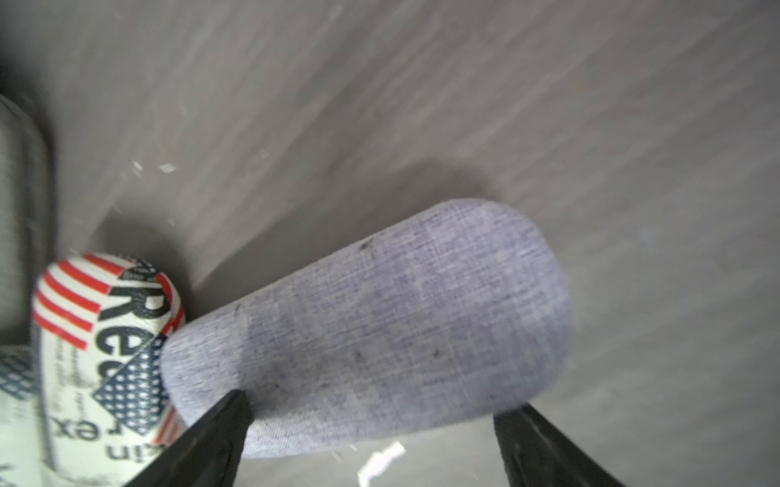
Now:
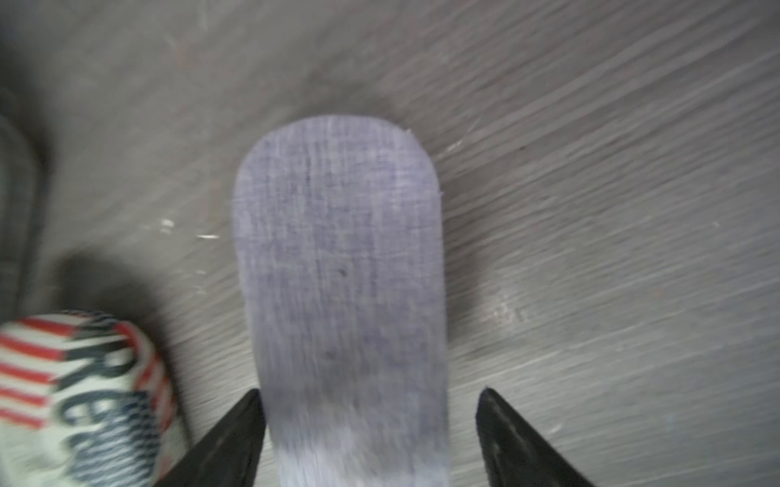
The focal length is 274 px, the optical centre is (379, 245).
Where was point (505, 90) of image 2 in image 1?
out of view
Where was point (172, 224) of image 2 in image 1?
[141, 167]
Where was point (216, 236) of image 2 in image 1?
[173, 167]
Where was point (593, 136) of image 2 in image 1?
out of view
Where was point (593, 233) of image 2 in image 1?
[486, 50]
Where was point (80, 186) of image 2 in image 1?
[78, 155]
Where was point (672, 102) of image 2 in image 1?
out of view
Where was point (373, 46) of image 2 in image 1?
out of view
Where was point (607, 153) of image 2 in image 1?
out of view
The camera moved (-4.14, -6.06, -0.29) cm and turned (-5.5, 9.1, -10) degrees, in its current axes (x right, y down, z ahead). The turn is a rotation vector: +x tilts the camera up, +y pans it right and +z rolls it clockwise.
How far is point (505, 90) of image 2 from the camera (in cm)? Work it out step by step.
In image 1: out of view, so can't triangulate
Depth by eye ≈ 8.7 cm
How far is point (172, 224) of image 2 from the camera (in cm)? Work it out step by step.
In image 1: (141, 167)
Lens distortion: small
With the camera's turn undone = (141, 167) rotated by (5.5, -9.1, 10) degrees = (63, 67)
Disparity in y = 67 - 224 = -157 px
Pixels from centre = 67 - 245 = -178 px
Depth = (focal length * move down - pixels from centre * move ahead) / disparity = (274 * (-6.06) - (-178) * (-0.29)) / (-157) = (-1660.44 - 51.62) / (-157) = -1712.06 / (-157) = 10.9 cm
